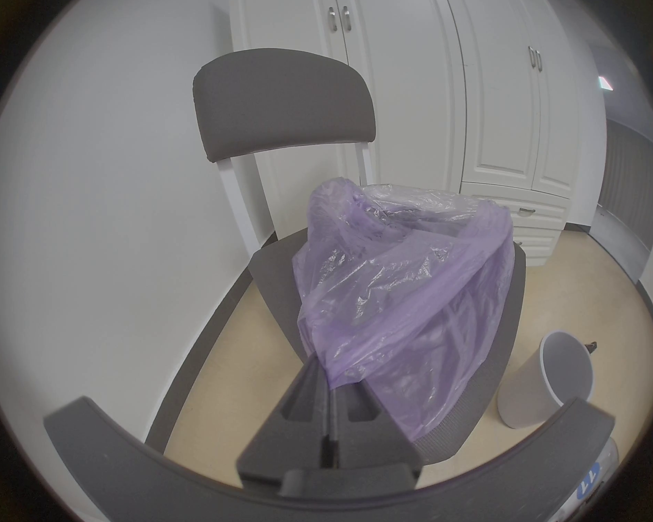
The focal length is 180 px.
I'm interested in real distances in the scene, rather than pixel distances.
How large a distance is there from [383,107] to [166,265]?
887 mm

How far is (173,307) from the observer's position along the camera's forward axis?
1.586ft

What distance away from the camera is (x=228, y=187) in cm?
26.8

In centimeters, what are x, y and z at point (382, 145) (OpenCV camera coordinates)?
(19.5, -40.0, 53.8)

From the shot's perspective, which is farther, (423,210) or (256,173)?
(256,173)

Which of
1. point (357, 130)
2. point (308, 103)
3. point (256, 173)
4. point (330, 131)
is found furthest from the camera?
point (256, 173)

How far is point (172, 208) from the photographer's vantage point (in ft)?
1.602

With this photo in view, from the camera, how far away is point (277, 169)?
25.23 inches

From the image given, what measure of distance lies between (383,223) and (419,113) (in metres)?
0.517

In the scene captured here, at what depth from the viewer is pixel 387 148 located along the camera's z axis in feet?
1.773

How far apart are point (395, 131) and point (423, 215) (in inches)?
17.14

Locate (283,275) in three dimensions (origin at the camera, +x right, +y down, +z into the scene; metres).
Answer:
(-0.061, 0.021, 0.249)

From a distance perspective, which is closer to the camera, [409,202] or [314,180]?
[409,202]

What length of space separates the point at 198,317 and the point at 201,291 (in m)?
0.103

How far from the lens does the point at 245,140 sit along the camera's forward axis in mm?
234

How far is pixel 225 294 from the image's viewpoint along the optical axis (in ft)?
2.433

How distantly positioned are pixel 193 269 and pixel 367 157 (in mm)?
701

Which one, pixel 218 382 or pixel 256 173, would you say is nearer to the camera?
pixel 218 382

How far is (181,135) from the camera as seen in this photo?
18.41 inches

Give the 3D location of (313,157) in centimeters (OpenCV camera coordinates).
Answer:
(-4.7, -37.8, 59.8)

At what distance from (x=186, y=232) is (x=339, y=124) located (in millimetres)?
622

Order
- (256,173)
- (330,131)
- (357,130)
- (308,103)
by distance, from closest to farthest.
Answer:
1. (308,103)
2. (330,131)
3. (357,130)
4. (256,173)

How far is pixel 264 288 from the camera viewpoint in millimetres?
242
